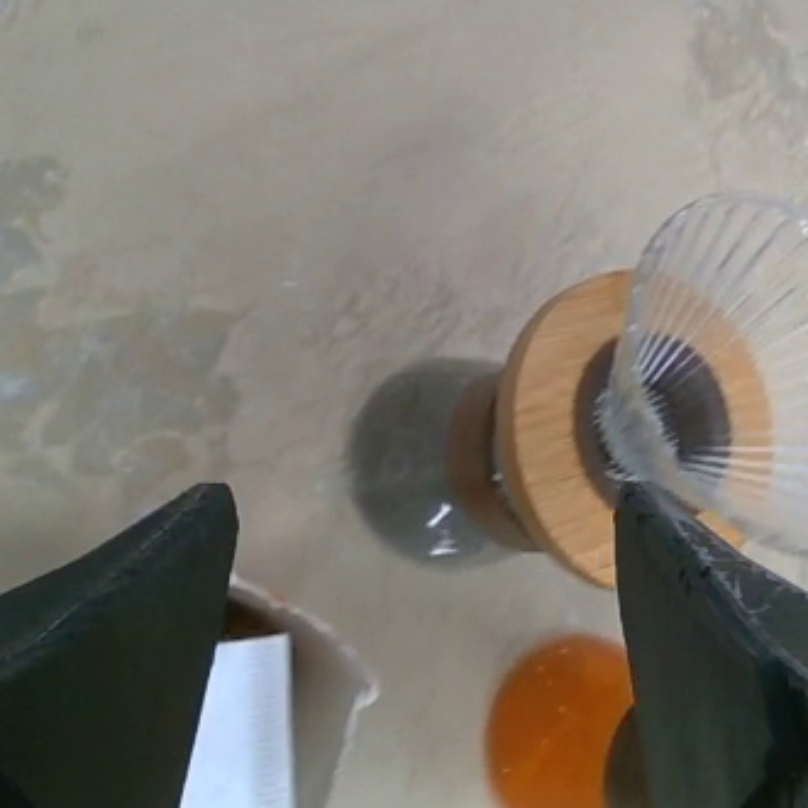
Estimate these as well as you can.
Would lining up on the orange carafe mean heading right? Yes
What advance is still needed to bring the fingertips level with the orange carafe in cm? 6.9 centimetres
